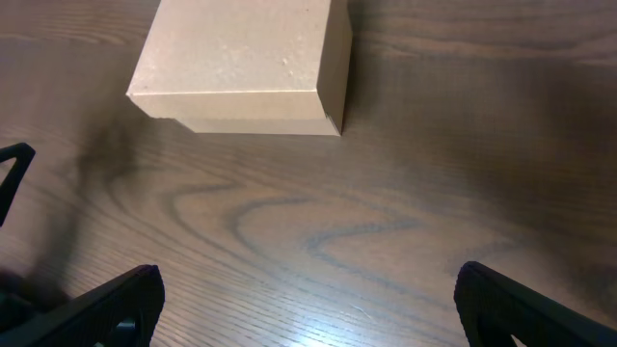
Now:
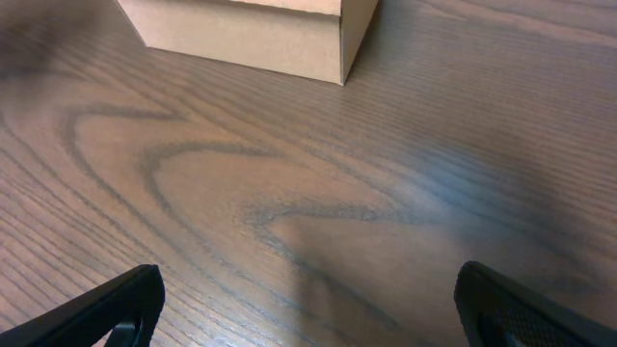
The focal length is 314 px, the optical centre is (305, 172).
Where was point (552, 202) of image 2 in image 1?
[489, 196]
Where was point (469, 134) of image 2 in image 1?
[431, 156]
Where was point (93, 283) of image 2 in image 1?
[228, 301]
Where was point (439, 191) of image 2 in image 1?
[417, 203]
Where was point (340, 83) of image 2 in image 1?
[338, 134]
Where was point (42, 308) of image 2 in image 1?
[207, 320]
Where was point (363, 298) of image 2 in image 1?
[382, 279]
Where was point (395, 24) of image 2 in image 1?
[367, 72]
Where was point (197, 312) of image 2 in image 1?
[291, 306]
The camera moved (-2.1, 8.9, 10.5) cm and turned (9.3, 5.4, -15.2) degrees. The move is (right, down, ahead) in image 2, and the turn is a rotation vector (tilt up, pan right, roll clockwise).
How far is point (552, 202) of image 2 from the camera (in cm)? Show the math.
In image 1: (489, 196)
Lens distortion: small
Without the rotation = (489, 196) rotated by (-9.3, -5.4, 15.2) degrees = (438, 289)
Disparity in x = 438 - 552 = -114 px
Pixels from centre = 438 - 305 = 133 px
Depth = (focal length · move right - pixels from centre · move ahead) / disparity = (314 · (-2.1) - 133 · 10.5) / (-114) = (-659.4 - 1396.5) / (-114) = -2055.9 / (-114) = 18.0 cm
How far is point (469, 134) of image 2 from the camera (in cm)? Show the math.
In image 1: (431, 156)
Lens distortion: small
Without the rotation = (431, 156) rotated by (-9.3, -5.4, 15.2) degrees = (393, 235)
Disparity in y = 235 - 134 = 101 px
Pixels from centre = 235 - 172 = 63 px
Depth = (focal length · move down - pixels from centre · move ahead) / disparity = (314 · 8.9 - 63 · 10.5) / 101 = (2794.6 - 661.5) / 101 = 2133.1 / 101 = 21.1 cm
